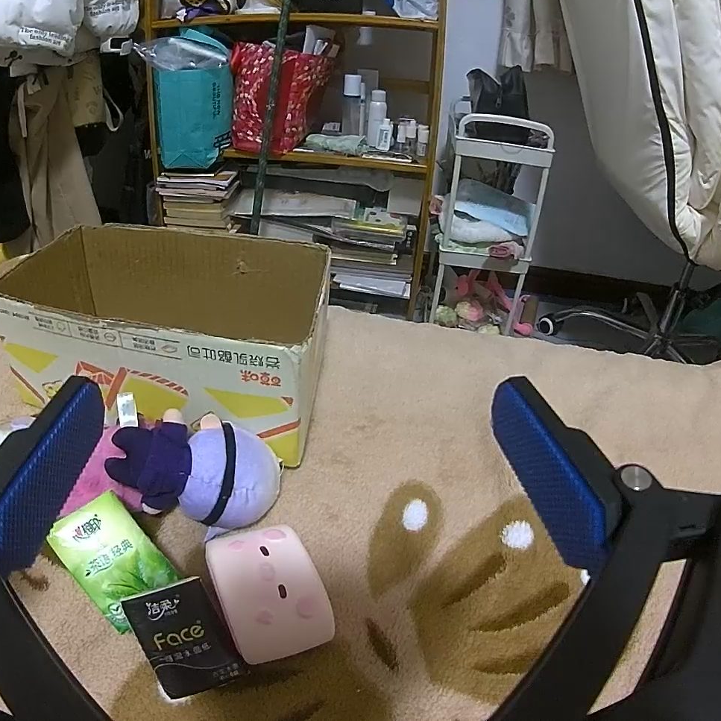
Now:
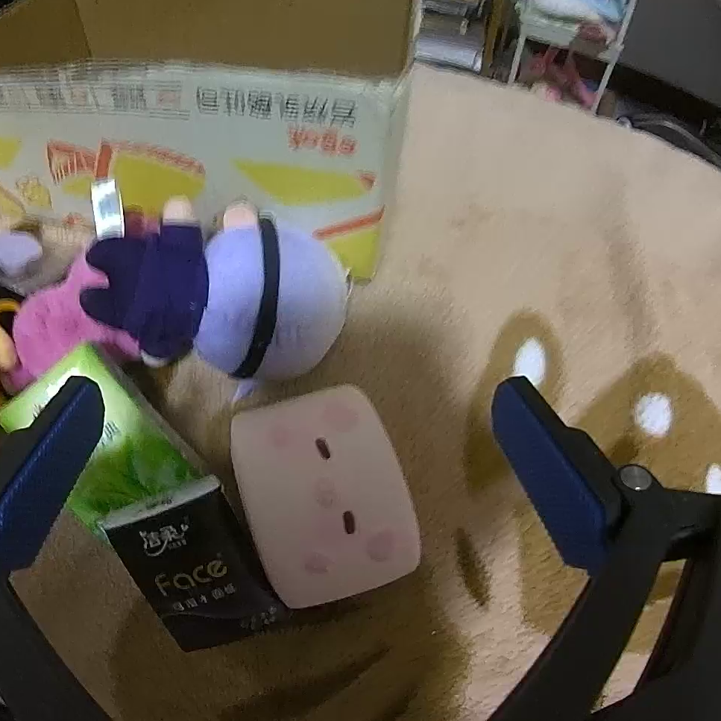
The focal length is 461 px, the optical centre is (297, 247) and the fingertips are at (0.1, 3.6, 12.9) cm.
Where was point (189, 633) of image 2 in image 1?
[176, 684]
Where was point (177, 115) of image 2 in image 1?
[174, 357]
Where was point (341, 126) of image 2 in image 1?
[271, 370]
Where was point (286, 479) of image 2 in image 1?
[242, 565]
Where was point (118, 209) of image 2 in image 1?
[133, 411]
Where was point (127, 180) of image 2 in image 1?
[138, 395]
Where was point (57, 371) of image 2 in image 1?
[82, 511]
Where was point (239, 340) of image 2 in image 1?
[210, 495]
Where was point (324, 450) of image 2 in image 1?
[265, 552]
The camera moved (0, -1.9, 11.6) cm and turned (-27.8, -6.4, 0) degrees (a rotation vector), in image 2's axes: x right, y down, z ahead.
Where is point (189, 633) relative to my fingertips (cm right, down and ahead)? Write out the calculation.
In image 1: (176, 684)
Lens distortion: too large to triangulate
Depth ≈ 11.9 cm
Right of the camera ≈ -3.9 cm
Down from the camera ≈ 13.9 cm
Offset = (right, down, depth) - fingertips = (-3.9, 13.9, 11.9) - (0.1, 3.6, 12.9) = (-4.0, 10.3, -1.0) cm
Would closing now pinch that exact spot? no
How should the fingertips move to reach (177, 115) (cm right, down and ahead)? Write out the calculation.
In image 1: (174, 357)
Lens distortion: small
Corrected for the turn = (174, 357) rotated by (27.8, 6.4, 0) degrees = (228, 129)
Shift in x = 228 - 177 = 51 px
Pixels from centre = 228 - 297 = -69 px
Depth = (focal length * move right - pixels from centre * move ahead) / shift = (461 * 0 - (-69) * 11.6) / 51 = (0 - (-800.4)) / 51 = 800.4 / 51 = 15.7 cm
Right of the camera ≈ -4.3 cm
Down from the camera ≈ -4.8 cm
Offset = (right, down, depth) - fingertips = (-4.3, -4.8, 15.7) - (0.1, 3.6, 12.9) = (-4.4, -8.4, 2.8) cm
Would closing now pinch that exact spot? no
